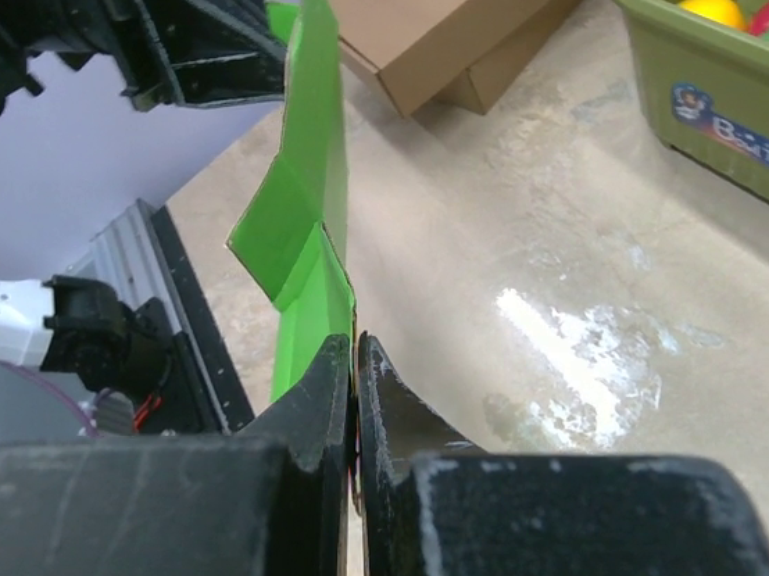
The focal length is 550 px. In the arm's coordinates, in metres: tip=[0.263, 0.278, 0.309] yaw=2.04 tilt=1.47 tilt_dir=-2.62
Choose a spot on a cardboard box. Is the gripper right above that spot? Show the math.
Cardboard box: pixel (424, 4)
Where the gripper would land: (354, 343)
Error right in the picture ≈ -0.008 m (as if seen from straight overhead; perspective puts the point's pixel right of the landing spot)
Error up in the picture ≈ 0.403 m
Picture right, in the arm's axes = (cos(yaw), sin(yaw)) = (cos(2.04), sin(2.04)) = (-0.452, 0.892)
Picture up, in the arm's axes = (-sin(yaw), cos(yaw)) = (-0.892, -0.452)
Move = error right × picture right + error up × picture up = -0.008 × (-0.452, 0.892) + 0.403 × (-0.892, -0.452) = (-0.356, -0.189) m
Goal = tip + move = (0.263, 0.278) + (-0.356, -0.189) = (-0.093, 0.089) m
Distance to move = √((-0.356)² + (-0.189)²) = 0.403 m
Lined up (within 0.02 m)? 0.403 ≥ 0.02, so no
